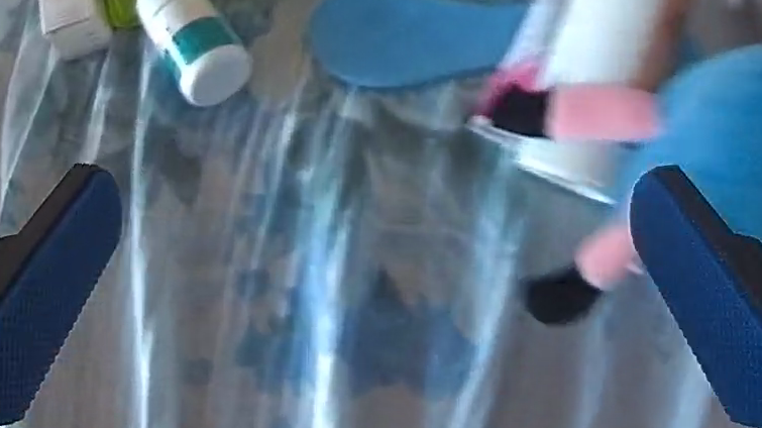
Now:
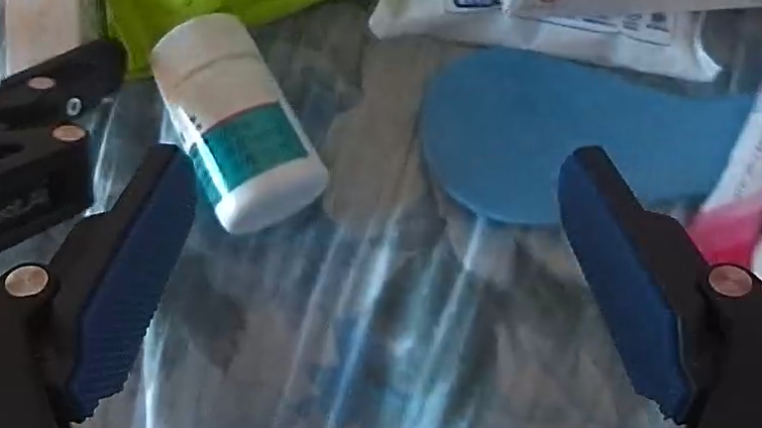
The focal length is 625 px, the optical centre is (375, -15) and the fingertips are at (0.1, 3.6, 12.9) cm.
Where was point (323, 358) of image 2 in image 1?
[254, 190]
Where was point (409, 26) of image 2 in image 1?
out of view
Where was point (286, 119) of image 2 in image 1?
[224, 27]
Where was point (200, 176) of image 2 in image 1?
[171, 68]
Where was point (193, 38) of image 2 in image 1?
out of view
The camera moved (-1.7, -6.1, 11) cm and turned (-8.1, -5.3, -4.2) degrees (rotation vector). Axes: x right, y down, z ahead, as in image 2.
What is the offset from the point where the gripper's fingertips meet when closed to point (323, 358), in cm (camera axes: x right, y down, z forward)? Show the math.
In image 1: (254, 190)
Lens distortion: too large to triangulate
Depth ≈ 15.6 cm
Right of the camera ≈ -1.5 cm
Down from the camera ≈ 10.7 cm
Offset = (right, down, depth) - fingertips = (-1.5, 10.7, 15.6) - (0.1, 3.6, 12.9) = (-1.6, 7.1, 2.7) cm
Between the fingers? no
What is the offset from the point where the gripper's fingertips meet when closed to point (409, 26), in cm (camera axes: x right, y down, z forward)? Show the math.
In image 1: out of view, so can't triangulate
Depth ≈ 19.1 cm
Right of the camera = (x - centre x) × depth / focal length = (409 - 375) × 19.1 / 625 = 1.0 cm
Down from the camera = (y - centre y) × depth / focal length = (26 - (-15)) × 19.1 / 625 = 1.3 cm
Offset = (right, down, depth) - fingertips = (1.0, 1.3, 19.1) - (0.1, 3.6, 12.9) = (0.9, -2.3, 6.2) cm
Between the fingers? no
